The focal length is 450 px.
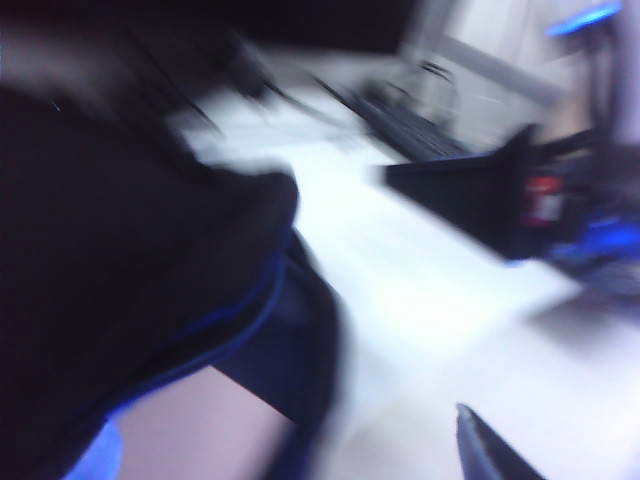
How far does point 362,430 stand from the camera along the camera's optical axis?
12.96 inches

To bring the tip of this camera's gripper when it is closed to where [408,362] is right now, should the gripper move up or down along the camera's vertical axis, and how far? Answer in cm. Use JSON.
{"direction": "down", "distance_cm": 4.8}

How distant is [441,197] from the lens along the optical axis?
0.744 feet

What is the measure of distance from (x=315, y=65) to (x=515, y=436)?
1.775 feet

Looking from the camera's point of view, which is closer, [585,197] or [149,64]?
[585,197]

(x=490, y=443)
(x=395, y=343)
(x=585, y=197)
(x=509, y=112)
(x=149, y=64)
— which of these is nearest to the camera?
(x=490, y=443)

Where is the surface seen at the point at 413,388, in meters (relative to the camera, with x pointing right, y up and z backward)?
(0.070, -0.121, -0.373)

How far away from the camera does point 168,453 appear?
189mm

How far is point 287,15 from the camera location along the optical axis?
0.50 metres

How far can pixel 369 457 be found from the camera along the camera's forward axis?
31.5 cm

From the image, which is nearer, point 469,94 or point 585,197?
point 585,197

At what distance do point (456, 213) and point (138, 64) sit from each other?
389mm

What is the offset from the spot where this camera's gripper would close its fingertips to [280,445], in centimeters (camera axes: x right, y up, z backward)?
(-1.2, -5.2, -10.5)

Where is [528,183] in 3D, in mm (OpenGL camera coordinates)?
(89, 26, -203)

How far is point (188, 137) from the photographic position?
44.9 cm

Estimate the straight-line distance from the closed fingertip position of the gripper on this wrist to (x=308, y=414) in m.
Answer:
0.13

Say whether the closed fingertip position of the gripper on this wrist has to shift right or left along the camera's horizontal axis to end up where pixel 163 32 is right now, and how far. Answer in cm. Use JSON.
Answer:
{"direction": "left", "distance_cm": 14.5}

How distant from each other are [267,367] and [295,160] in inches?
11.95

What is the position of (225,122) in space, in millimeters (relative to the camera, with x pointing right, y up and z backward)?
(-113, 130, -499)

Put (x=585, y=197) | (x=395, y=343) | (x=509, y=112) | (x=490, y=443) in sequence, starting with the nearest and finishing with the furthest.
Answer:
(x=490, y=443) → (x=585, y=197) → (x=395, y=343) → (x=509, y=112)

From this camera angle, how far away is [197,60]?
20.59 inches

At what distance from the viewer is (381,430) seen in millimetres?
334

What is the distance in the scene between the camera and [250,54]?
58.5 cm

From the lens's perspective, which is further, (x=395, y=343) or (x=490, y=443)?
(x=395, y=343)

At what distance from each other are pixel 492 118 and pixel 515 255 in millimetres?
618

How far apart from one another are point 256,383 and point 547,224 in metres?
0.15

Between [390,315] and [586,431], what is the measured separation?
0.671ft
